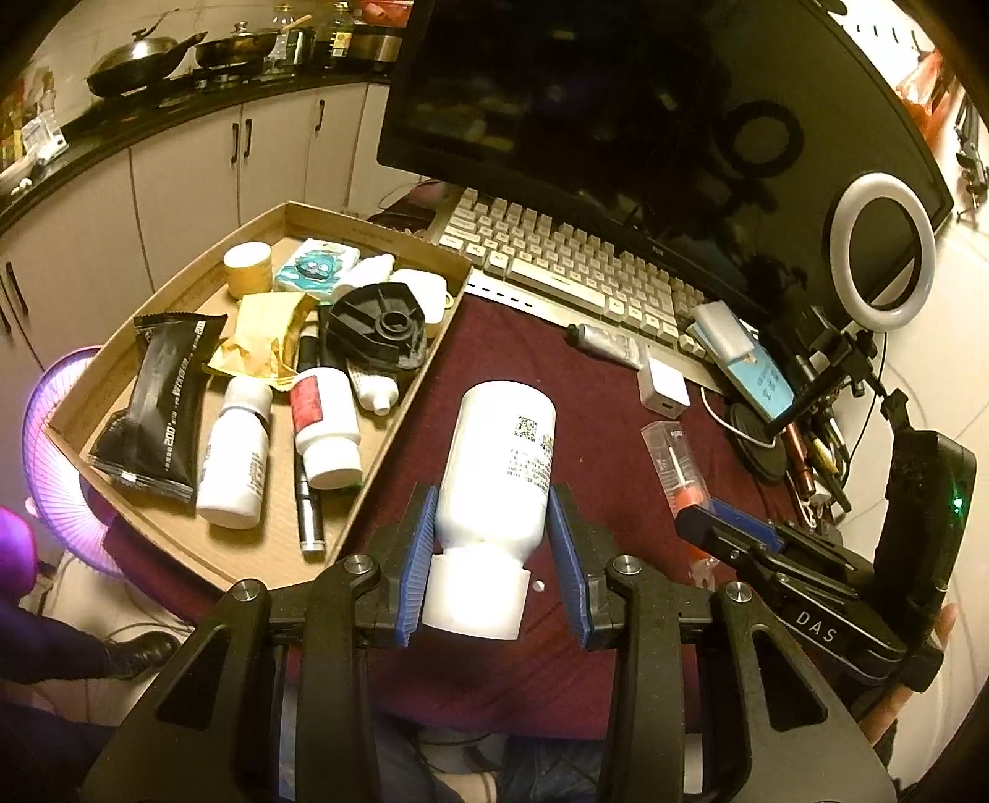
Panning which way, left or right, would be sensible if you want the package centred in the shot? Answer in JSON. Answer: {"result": "right"}
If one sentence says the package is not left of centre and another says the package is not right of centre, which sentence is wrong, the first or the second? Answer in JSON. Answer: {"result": "the second"}
